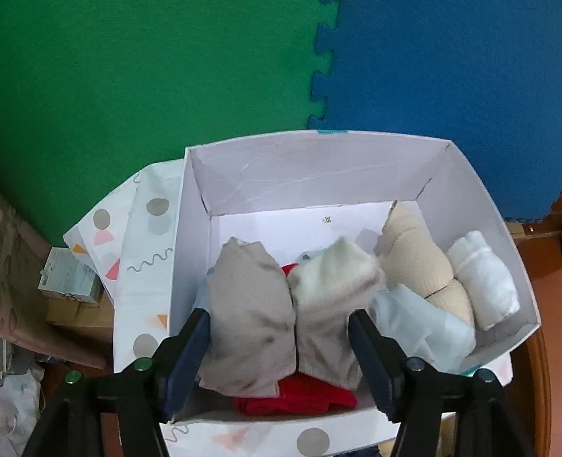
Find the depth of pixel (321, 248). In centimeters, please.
Around 29.6 centimetres.

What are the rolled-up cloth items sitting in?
A white open box

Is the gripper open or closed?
It is open

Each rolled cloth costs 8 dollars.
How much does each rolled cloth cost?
Each rolled cloth costs 8 dollars.

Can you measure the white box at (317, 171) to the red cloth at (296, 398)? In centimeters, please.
approx 22.4 centimetres

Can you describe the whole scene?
An open white box holds several rolled or bundled cloth items in grey, tan, white, pale blue and red. It sits on a white cloth patterned with shapes and squiggles, with green and blue foam mats behind it. Two dark gripper fingers reach in from the bottom of the view.

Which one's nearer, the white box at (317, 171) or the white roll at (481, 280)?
The white roll is closer.

